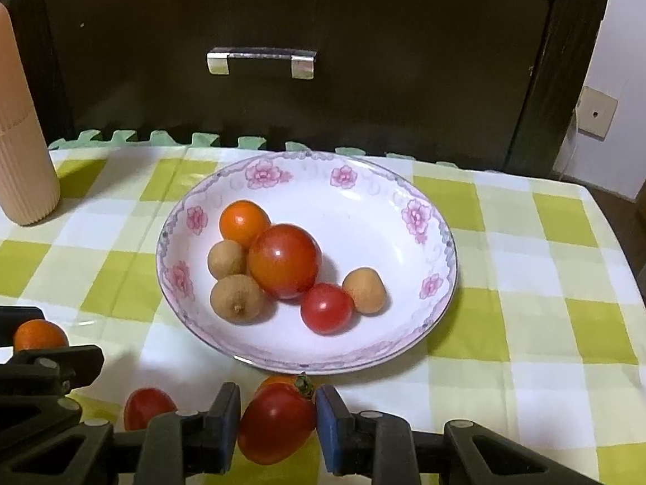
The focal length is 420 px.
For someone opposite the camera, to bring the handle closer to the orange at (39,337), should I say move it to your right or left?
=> Right.
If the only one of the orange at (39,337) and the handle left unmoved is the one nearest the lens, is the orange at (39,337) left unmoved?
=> Yes.
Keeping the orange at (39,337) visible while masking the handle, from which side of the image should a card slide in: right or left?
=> Right.
